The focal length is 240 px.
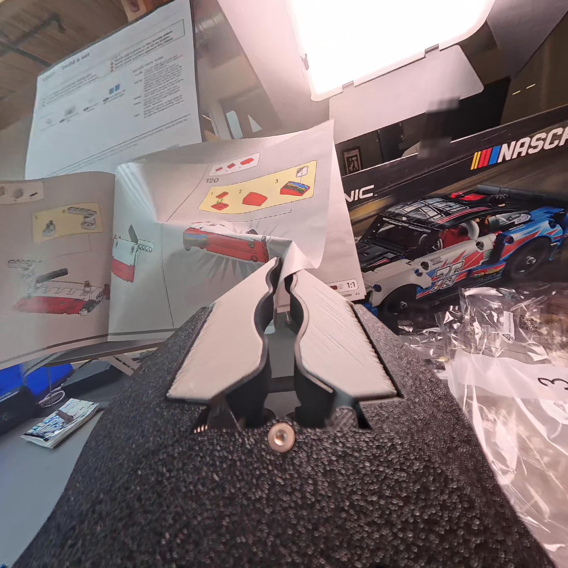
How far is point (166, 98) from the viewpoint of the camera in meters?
0.290

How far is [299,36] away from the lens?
24.9cm

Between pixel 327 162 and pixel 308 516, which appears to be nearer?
pixel 308 516

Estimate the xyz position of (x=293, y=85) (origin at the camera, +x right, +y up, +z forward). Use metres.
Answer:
(0.011, 0.222, 0.267)

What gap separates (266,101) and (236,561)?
30.2 centimetres

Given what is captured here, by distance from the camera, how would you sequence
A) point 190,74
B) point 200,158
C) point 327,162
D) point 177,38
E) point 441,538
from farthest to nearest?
1. point 177,38
2. point 190,74
3. point 200,158
4. point 327,162
5. point 441,538

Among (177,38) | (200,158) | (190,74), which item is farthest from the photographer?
(177,38)

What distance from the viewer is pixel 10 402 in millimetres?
457

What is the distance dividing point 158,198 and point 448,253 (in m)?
0.349

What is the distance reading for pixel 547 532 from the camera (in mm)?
150

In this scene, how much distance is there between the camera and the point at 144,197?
0.241 meters

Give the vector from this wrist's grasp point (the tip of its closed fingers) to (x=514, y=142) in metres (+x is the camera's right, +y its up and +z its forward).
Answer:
(0.238, 0.131, 0.093)

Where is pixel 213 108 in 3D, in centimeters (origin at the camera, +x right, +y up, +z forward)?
(-84.5, 210.4, 285.5)

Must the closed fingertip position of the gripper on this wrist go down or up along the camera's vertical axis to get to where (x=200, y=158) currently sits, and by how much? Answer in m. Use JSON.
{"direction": "up", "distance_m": 0.119}

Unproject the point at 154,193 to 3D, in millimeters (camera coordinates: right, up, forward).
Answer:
(-131, 91, 241)

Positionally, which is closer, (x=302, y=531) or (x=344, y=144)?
(x=302, y=531)

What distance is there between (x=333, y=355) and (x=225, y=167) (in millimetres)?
238

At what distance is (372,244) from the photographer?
1.110ft

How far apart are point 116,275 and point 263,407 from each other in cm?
22.9

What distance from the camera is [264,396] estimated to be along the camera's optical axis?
0.251 feet

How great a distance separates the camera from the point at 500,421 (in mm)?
203

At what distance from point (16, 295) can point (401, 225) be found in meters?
0.440

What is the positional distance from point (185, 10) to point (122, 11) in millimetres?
3939

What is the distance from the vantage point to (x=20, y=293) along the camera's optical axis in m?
0.240

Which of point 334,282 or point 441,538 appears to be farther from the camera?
point 334,282

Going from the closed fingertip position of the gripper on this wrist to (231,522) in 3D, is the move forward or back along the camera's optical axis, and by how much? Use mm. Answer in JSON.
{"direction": "back", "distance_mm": 112}

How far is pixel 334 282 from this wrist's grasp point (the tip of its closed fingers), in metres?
0.102
